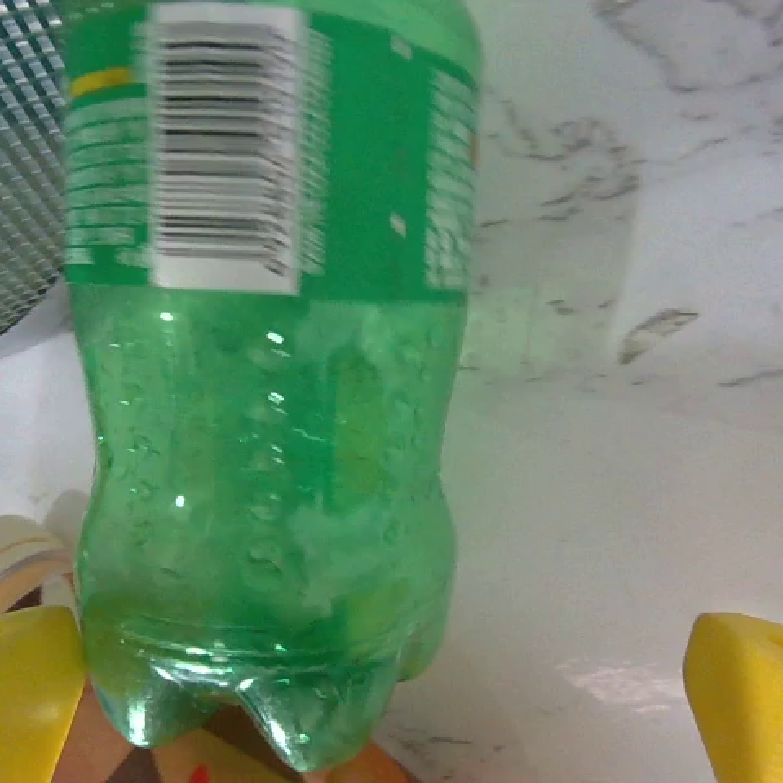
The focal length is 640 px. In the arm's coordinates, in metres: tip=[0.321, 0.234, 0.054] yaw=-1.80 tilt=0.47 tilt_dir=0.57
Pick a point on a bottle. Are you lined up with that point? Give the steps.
Bottle: at (271, 163)
Spot straight below the gripper: (385, 644)
Offset right in the picture ≈ -0.007 m
Offset up in the picture ≈ 0.064 m
Picture right, in the arm's axes = (cos(yaw), sin(yaw)) = (cos(-1.80), sin(-1.80)) = (-0.227, -0.974)
Picture up, in the arm's axes = (-sin(yaw), cos(yaw)) = (0.974, -0.227)
Move = offset right × picture right + offset up × picture up = -0.007 × (-0.227, -0.974) + 0.064 × (0.974, -0.227) = (0.064, -0.008) m
New position = tip + move = (0.321, 0.234) + (0.064, -0.008) = (0.385, 0.226) m
Length of the move = √(0.064² + (-0.008)²) = 0.064 m
Lined up (within 0.02 m)? 0.064 ≥ 0.02, so no
